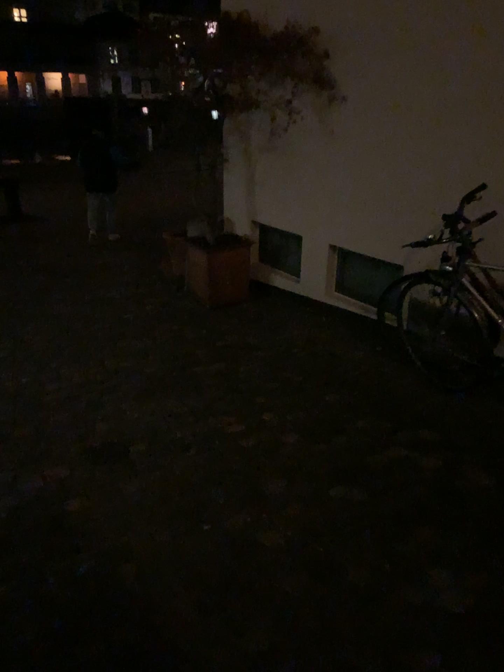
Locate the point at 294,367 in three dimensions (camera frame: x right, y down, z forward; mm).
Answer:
(278, 251, 3596)

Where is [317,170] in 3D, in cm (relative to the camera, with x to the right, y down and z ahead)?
(52, -124, 435)

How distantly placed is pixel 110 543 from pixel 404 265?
8.83ft

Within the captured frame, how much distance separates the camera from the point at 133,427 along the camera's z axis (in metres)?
2.82

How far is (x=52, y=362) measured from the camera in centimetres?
371

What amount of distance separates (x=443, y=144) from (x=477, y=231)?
2.20 ft

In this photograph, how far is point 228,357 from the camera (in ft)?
12.4

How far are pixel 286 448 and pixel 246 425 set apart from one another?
305 mm

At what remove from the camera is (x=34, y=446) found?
2.66m

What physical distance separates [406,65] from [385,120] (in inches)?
13.8

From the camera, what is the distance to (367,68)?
371 centimetres

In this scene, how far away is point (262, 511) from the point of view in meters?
2.16

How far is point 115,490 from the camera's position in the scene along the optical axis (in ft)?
7.56

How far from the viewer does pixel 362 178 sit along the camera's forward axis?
3969mm

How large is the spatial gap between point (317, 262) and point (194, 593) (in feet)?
10.8

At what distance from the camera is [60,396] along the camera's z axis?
3.19m

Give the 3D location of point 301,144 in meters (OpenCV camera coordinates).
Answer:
(0.41, -1.47, 4.45)

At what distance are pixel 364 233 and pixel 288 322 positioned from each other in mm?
929
